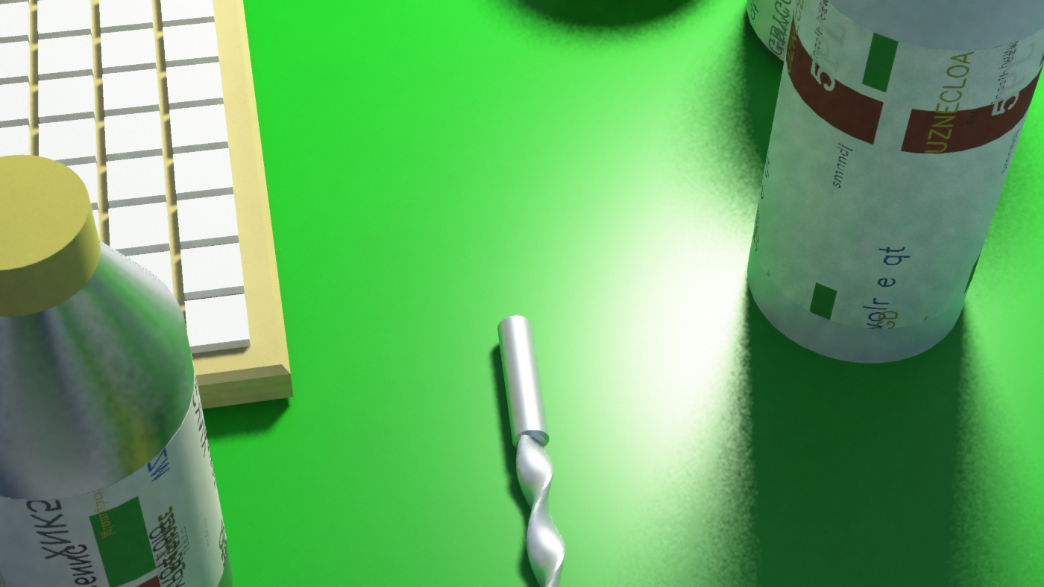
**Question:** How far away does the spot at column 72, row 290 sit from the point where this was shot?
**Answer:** Roughly 0.327 m.

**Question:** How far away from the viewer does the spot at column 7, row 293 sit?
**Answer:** Roughly 0.320 m from the viewpoint.

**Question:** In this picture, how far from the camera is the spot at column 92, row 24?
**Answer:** Depth: 0.543 m.

